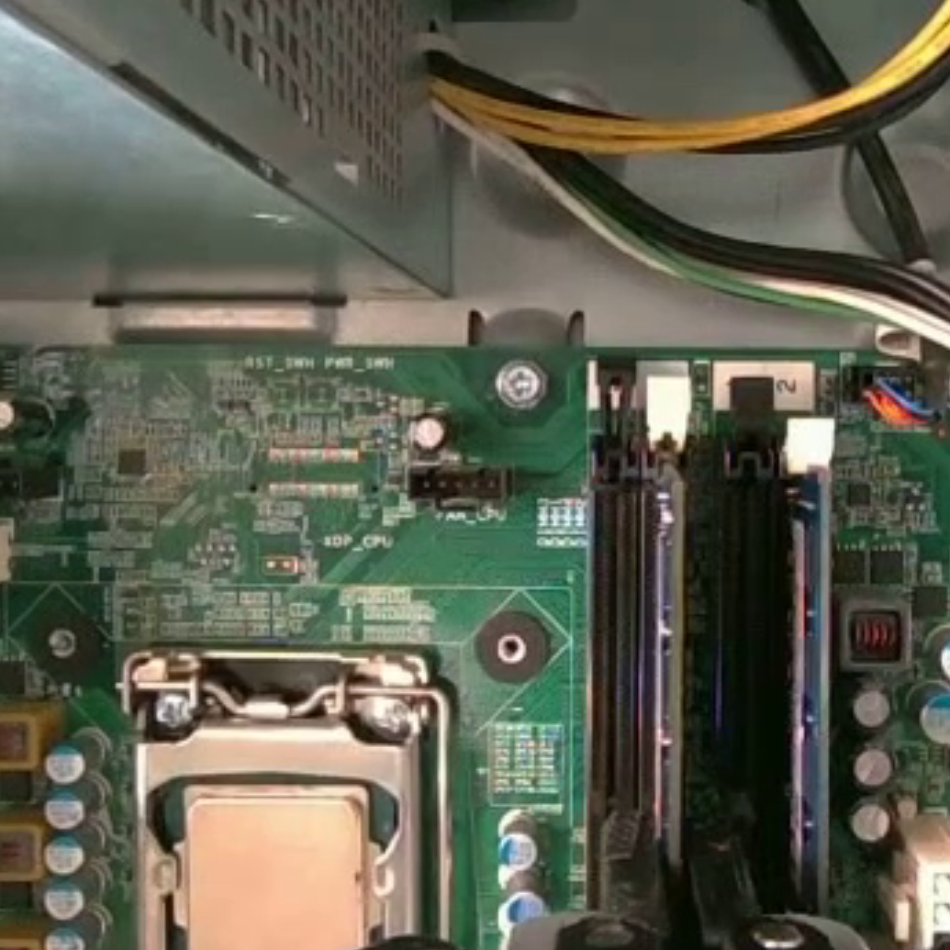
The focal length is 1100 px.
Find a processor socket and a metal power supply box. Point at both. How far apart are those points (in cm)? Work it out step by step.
Processor socket: at (276, 857), depth ≈ 17.5 cm
Metal power supply box: at (59, 6), depth ≈ 5.9 cm
Offset across the image ≈ 9.4 cm
Depth offset = 17.5 − 5.9 = 11.6 cm
Total distance = √(offset across the image² + depth offset²) = √(9.4² + 11.6²) = 14.9 cm
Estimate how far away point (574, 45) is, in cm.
18.9
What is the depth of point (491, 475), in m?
0.177
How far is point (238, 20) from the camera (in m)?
0.086
